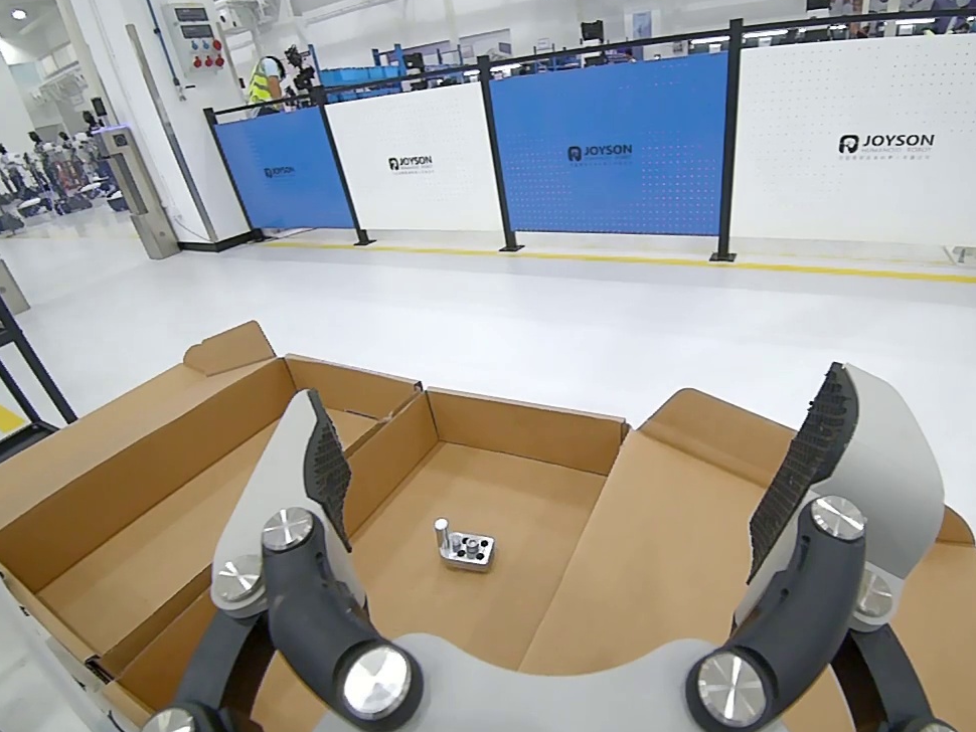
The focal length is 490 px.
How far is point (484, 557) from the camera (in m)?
0.372
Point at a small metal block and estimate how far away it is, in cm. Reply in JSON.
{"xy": [466, 554], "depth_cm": 37.3}
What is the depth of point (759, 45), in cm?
191.2
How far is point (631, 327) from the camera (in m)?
1.966
